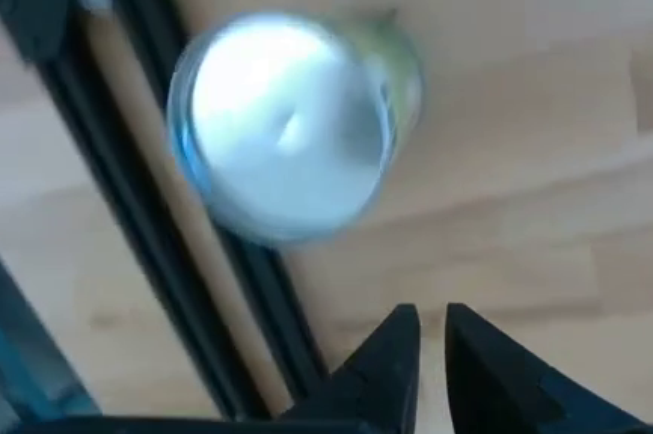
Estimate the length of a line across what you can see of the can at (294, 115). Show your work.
True size ≈ 6.7 cm
Edge pixels: (289, 242), (298, 15)
Size in pixels = √((298 - 289)² + (242 - 15)²) = 227 px
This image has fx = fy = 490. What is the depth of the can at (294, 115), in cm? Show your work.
Distance = focal length × true size / size in pixels = 490 × 6.7 / 227 = 14.5 cm
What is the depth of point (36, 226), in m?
0.300
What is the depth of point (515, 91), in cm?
21.7
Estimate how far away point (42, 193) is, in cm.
28.7
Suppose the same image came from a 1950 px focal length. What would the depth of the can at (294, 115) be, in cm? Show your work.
Distance = focal length × true size / size in pixels = 1950 × 6.7 / 227 = 57.6 cm
